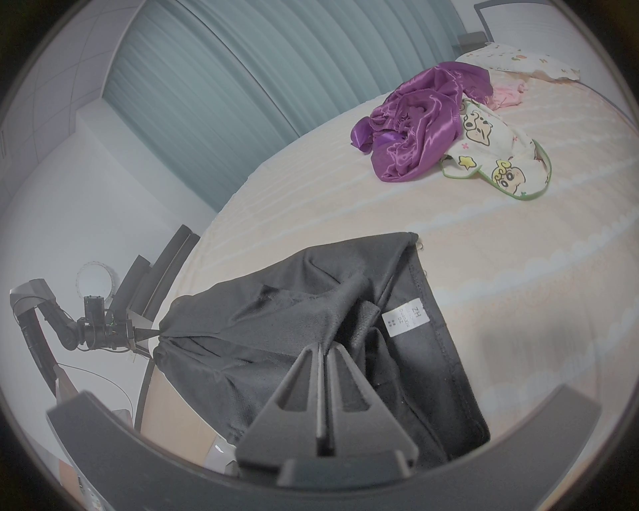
am i right that the surface at column 199, row 246 is further from camera than the surface at column 205, row 388
Yes

Camera-wise, the surface at column 210, row 206 or the surface at column 254, row 310, which is closer?
The surface at column 254, row 310

Which is at a greater distance from the camera, the surface at column 353, row 133 or the surface at column 219, row 319?
The surface at column 353, row 133

Say how far the surface at column 225, row 334 is from the surface at column 353, row 133.
41 centimeters

Tell me the distance between the camera and the surface at column 225, row 334.
19 centimeters

